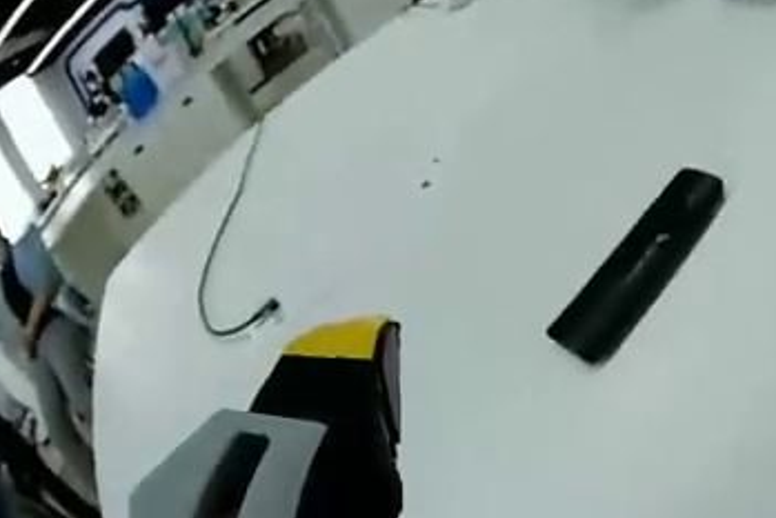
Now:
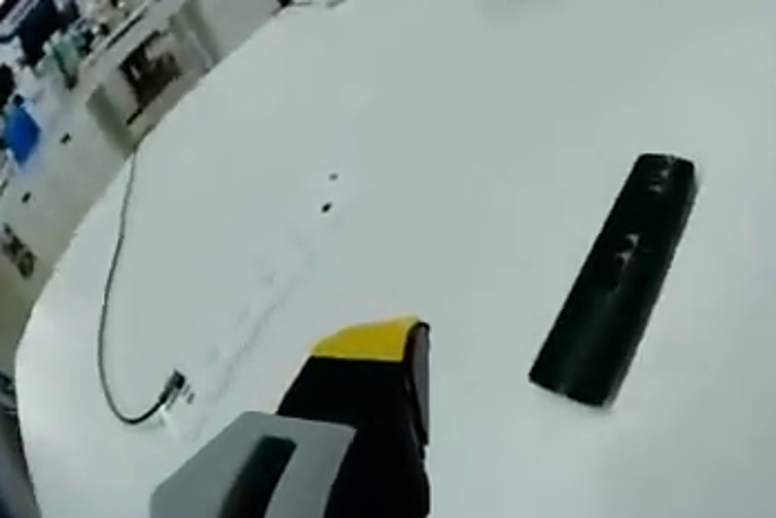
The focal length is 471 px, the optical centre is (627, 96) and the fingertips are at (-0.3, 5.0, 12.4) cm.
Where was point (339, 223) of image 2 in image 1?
[433, 199]
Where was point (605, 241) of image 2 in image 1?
[633, 238]
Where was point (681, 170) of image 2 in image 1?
[712, 185]
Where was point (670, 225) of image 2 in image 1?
[692, 229]
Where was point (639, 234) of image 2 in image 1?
[664, 234]
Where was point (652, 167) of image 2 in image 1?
[688, 181]
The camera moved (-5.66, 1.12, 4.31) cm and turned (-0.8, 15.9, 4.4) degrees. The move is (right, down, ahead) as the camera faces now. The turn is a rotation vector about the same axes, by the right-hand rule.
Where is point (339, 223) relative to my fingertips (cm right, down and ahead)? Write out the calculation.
Match in image 1: (433, 199)
Lens distortion: too large to triangulate
Estimated depth ≈ 28.8 cm
Right of the camera ≈ -21.1 cm
Down from the camera ≈ 9.2 cm
Offset = (right, down, depth) - fingertips = (-21.1, 9.2, 28.8) - (-0.3, 5.0, 12.4) = (-20.8, 4.2, 16.4) cm
Would the fingertips close on that exact spot? no
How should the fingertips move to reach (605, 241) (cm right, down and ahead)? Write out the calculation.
Match in image 1: (633, 238)
Lens distortion: small
With the camera's turn undone = (633, 238) rotated by (0.8, -15.9, -4.4) degrees = (511, 240)
Disparity in x = 511 - 605 = -94 px
Pixels from centre = 511 - 627 = -116 px
Depth = (focal length · move right - pixels from centre · move ahead) / disparity = (471 · (-5.66) - (-116) · 4.31) / (-94) = (-2665.86 - (-499.96)) / (-94) = -2165.9 / (-94) = 23.0 cm
Right of the camera ≈ -1.1 cm
Down from the camera ≈ 7.3 cm
Offset = (right, down, depth) - fingertips = (-1.1, 7.3, 23.0) - (-0.3, 5.0, 12.4) = (-0.8, 2.3, 10.6) cm
Would the fingertips close on that exact spot? no
